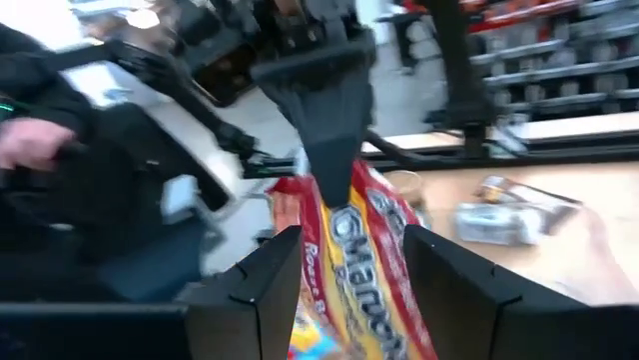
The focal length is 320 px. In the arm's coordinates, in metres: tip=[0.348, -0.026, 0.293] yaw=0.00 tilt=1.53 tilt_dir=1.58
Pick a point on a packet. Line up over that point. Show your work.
Packet: at (364, 291)
Going straight down, the gripper lands: below the picture
Offset right in the picture: about -0.003 m
Offset up in the picture: about 0.029 m
Picture right, in the arm's axes = (cos(yaw), sin(yaw)) = (cos(0.00), sin(0.00)) = (1.000, 0.000)
Picture up, in the arm's axes = (-sin(yaw), cos(yaw)) = (0.000, 1.000)
Move = offset right * picture right + offset up * picture up = -0.003 * (1.000, 0.000) + 0.029 * (0.000, 1.000) = (-0.003, 0.029) m
New position = tip + move = (0.348, -0.026) + (-0.003, 0.029) = (0.345, 0.003) m
Distance to move = sqrt((-0.003)^2 + 0.029^2) = 0.029 m
Lined up already (within 0.02 m)? 0.029 >= 0.02, so no
